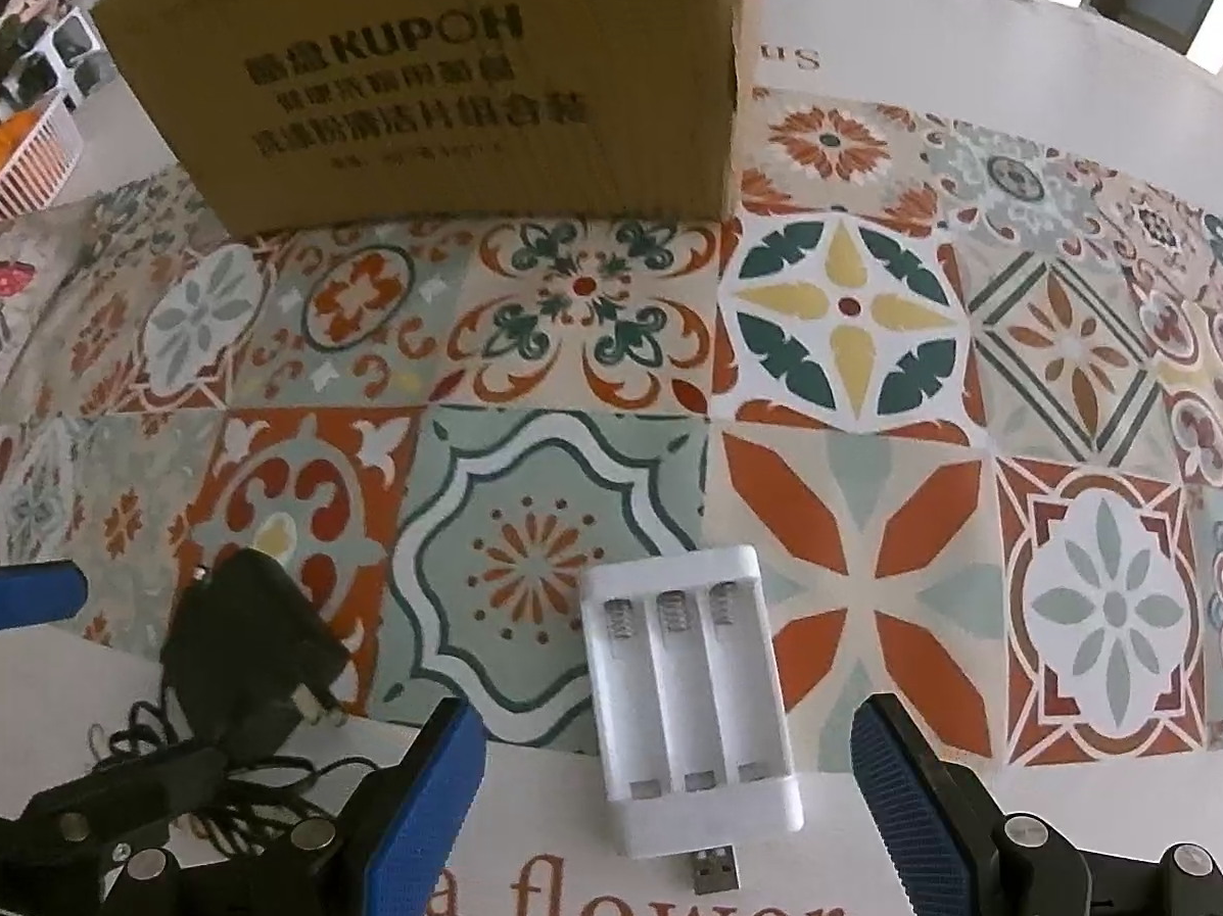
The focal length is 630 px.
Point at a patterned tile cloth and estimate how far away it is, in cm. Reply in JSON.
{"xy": [1067, 468], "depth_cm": 18.1}
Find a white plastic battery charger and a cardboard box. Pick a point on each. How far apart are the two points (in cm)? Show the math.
White plastic battery charger: pixel (681, 657), depth ≈ 16.1 cm
Cardboard box: pixel (454, 25), depth ≈ 12.9 cm
Difference in the image plane ≈ 19.2 cm
Depth difference = 16.1 - 12.9 = 3.2 cm
Total distance = sqrt(difference in the image plane^2 + depth difference^2) = sqrt(19.2^2 + 3.2^2) = 19.5 cm
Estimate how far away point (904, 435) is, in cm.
18.6
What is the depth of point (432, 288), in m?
0.208
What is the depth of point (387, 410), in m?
0.194
